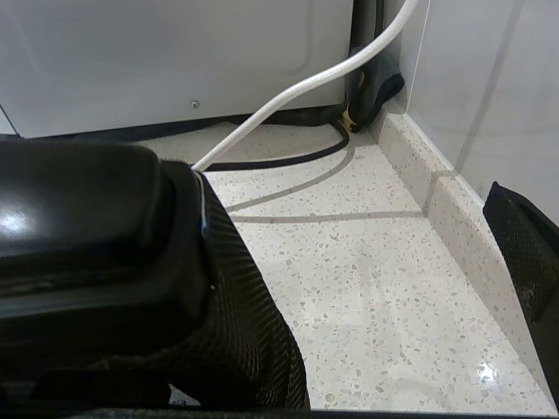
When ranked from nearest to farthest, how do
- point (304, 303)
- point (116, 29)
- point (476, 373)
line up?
point (476, 373) → point (304, 303) → point (116, 29)

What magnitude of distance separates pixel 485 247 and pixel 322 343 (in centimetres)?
12.5

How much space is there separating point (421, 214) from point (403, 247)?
0.139 ft

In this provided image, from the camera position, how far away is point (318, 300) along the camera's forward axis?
0.850 feet

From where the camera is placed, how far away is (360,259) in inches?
11.13

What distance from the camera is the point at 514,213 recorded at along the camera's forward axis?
97 mm

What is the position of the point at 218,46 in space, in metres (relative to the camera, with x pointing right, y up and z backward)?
(-0.056, 0.150, -0.354)

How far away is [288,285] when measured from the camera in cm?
27.0

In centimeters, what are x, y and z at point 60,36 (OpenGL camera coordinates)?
(-17.6, 13.9, -32.2)

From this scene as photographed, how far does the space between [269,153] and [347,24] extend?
148 millimetres

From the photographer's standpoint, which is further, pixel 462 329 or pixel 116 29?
pixel 116 29

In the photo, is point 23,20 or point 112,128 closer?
point 23,20

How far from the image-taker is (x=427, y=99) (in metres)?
0.31

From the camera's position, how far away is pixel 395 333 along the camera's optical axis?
236 millimetres

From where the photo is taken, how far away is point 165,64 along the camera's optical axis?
35.3cm

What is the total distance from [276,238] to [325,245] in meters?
0.04

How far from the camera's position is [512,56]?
0.692 ft
